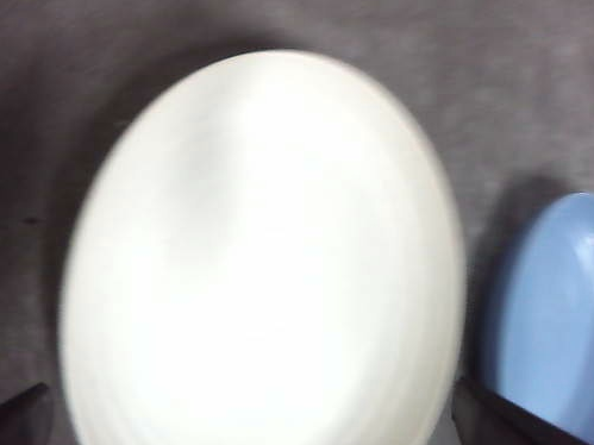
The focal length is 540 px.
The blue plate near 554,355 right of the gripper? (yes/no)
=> yes
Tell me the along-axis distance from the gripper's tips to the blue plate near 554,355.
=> 23.5 cm
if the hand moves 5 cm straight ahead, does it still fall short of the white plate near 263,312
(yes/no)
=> yes
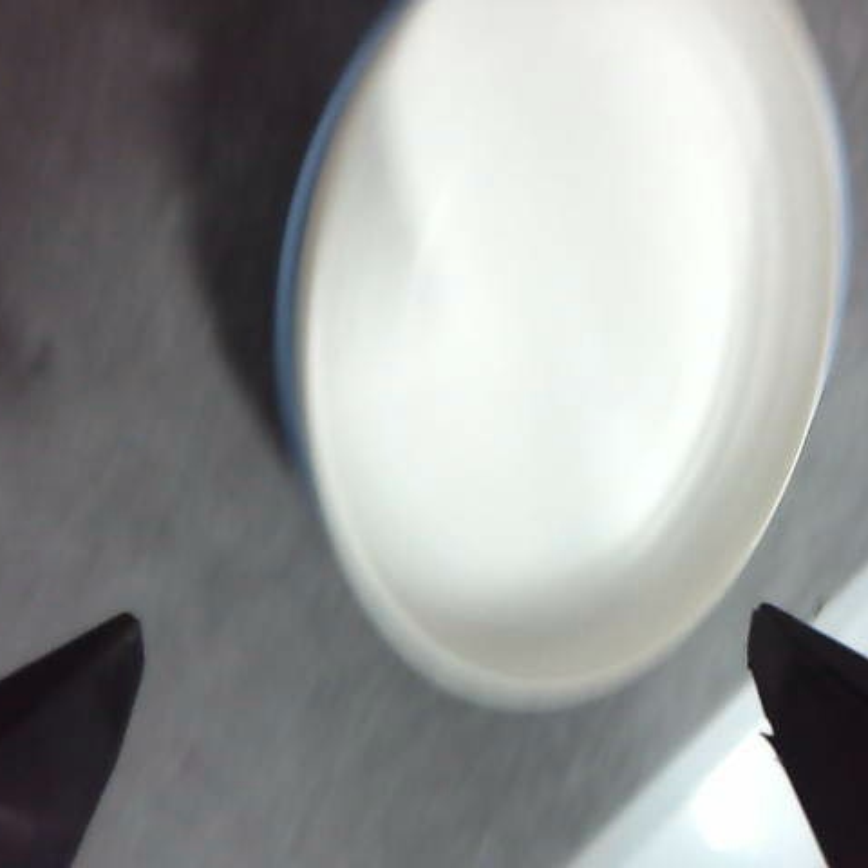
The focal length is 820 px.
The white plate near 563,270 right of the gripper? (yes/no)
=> yes
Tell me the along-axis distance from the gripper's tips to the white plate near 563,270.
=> 13.0 cm
